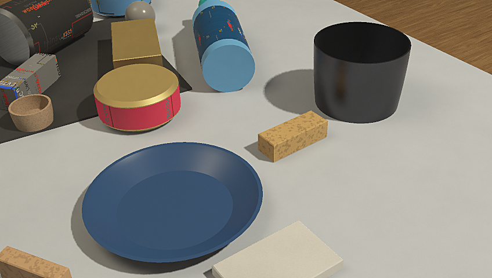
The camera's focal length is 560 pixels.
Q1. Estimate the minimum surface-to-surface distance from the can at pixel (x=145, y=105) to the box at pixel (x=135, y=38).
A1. 2.1 cm

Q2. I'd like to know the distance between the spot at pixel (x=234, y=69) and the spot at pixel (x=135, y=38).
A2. 13.9 cm

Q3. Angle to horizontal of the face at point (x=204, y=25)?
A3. 38°

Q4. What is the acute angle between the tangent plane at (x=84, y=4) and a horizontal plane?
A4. 70°

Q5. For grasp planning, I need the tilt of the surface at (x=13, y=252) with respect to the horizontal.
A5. 0°

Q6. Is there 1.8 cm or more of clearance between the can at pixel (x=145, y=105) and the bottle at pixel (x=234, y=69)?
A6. yes

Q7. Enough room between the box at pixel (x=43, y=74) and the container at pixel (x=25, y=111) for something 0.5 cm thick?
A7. yes

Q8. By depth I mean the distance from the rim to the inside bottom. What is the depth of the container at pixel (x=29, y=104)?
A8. 1.6 cm

